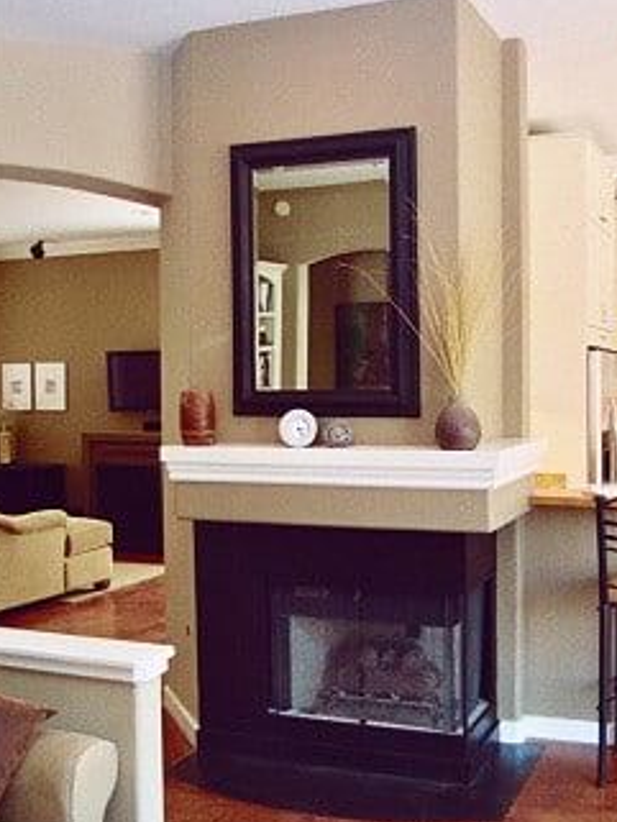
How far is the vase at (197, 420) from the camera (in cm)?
412.1
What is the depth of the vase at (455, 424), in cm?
371.7
